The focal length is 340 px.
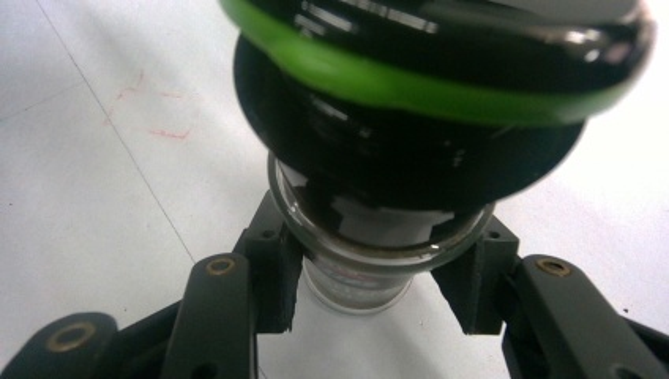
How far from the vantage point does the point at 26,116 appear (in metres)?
0.164

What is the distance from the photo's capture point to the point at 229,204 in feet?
0.473

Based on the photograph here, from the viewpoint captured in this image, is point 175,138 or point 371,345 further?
point 175,138

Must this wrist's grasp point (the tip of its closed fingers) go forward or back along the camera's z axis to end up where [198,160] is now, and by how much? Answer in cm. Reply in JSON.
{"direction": "forward", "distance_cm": 4.1}

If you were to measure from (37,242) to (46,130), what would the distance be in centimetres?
5.7

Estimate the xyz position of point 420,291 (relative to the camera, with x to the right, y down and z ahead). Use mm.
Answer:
(32, 38, 128)

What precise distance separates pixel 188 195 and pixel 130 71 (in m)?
0.082

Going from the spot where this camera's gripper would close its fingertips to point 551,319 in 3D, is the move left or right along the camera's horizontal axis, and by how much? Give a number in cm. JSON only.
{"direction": "right", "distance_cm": 2.6}

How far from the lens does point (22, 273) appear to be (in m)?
0.132

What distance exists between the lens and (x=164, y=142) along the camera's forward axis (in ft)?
0.516

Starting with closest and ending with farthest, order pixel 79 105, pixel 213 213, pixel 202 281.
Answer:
pixel 202 281, pixel 213 213, pixel 79 105

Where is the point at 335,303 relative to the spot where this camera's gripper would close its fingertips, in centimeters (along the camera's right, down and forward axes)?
(-0.8, 3.2, 0.2)

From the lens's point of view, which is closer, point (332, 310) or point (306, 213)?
point (306, 213)

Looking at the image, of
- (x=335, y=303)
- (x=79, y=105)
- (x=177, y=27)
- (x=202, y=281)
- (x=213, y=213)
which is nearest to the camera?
(x=202, y=281)

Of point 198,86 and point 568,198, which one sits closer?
point 568,198

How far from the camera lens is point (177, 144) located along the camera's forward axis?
0.516 feet

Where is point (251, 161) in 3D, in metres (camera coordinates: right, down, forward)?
(-0.037, -0.012, 0.153)

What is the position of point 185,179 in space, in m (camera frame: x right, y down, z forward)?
(-0.065, -0.004, 0.149)

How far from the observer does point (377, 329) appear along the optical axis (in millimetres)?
123

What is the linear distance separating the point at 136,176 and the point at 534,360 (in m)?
0.156

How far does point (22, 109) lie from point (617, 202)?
27.6 centimetres

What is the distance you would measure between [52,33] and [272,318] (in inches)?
8.47

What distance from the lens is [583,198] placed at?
14.5cm

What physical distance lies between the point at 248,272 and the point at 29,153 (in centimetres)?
15.6

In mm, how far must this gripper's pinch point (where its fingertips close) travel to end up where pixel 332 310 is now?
41

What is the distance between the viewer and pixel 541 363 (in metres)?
0.061

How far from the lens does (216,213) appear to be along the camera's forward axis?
14.2 centimetres
